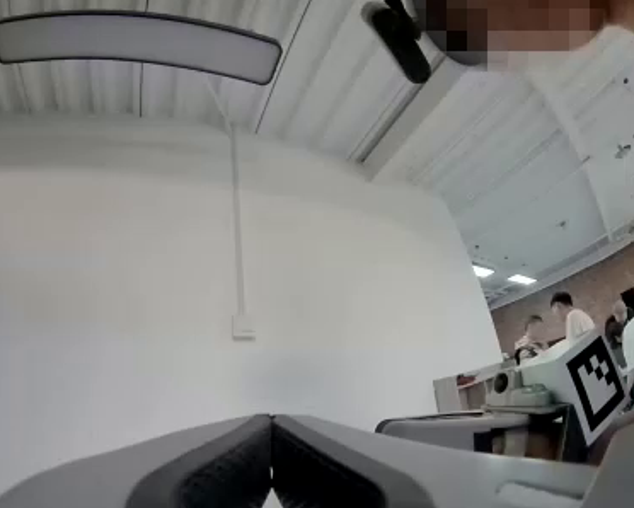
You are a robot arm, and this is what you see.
1. How far from the camera would you say the point at (229, 377) is?
1. 86cm 2. 51cm
1. 86cm
2. Between the point at (62, 184) and the point at (346, 205), what's the distance?
1. 118cm 2. 82cm 3. 169cm 4. 57cm
3. 169cm
3. How far is the point at (62, 184) from where the picture was taken?
1. 246cm 2. 149cm 3. 407cm 4. 90cm
4. 90cm
4. How far are the point at (63, 94) and the point at (133, 423) from each other?
1. 111cm 2. 580cm 3. 192cm 4. 334cm
3. 192cm
5. Next: the point at (242, 259) or the point at (205, 120), which is closer to the camera?
1. the point at (205, 120) 2. the point at (242, 259)
2. the point at (242, 259)
6. Is the point at (63, 94) less than 70cm out from the lens?
1. No 2. Yes
1. No
